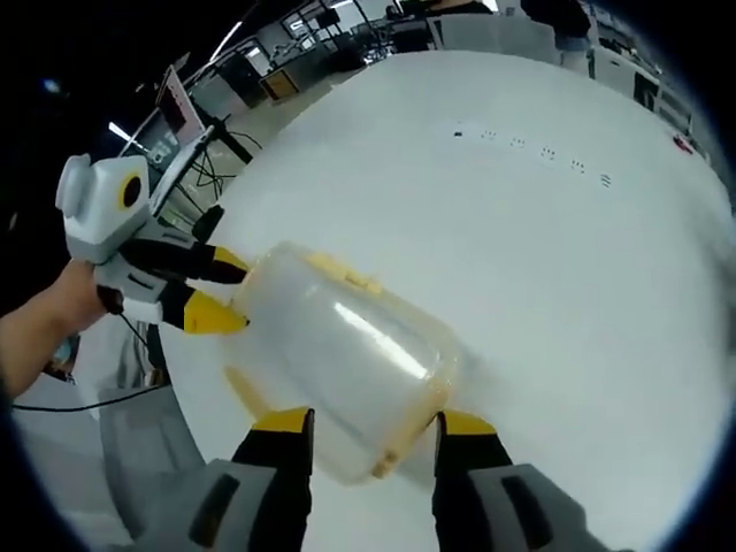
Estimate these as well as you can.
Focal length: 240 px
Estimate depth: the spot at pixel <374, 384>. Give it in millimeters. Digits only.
187

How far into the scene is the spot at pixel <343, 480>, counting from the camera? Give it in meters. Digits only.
0.166

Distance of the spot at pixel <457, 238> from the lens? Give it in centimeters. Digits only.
21.3

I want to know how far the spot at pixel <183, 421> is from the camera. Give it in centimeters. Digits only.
27.8

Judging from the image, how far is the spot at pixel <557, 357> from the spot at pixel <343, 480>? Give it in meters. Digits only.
0.206

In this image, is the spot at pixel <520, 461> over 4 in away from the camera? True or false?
true

